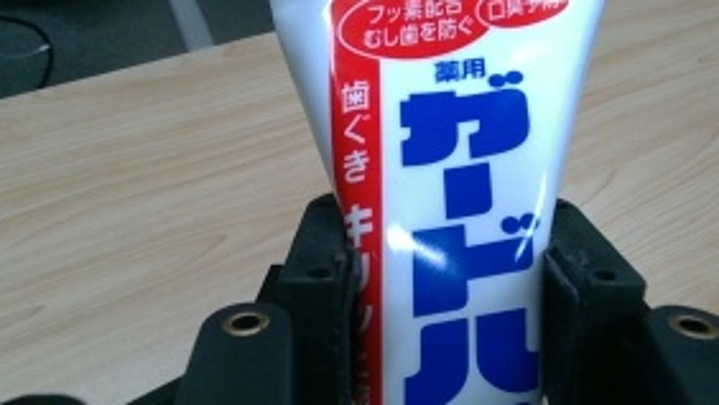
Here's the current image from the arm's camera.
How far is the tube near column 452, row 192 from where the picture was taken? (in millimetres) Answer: 83 mm
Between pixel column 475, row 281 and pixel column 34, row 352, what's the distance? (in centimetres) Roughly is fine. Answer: 27 cm
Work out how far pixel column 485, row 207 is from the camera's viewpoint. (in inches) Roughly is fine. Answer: 3 in
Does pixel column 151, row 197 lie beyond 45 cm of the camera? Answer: no
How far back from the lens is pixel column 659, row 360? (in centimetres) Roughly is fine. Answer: 6 cm
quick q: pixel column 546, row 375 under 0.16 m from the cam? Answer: yes
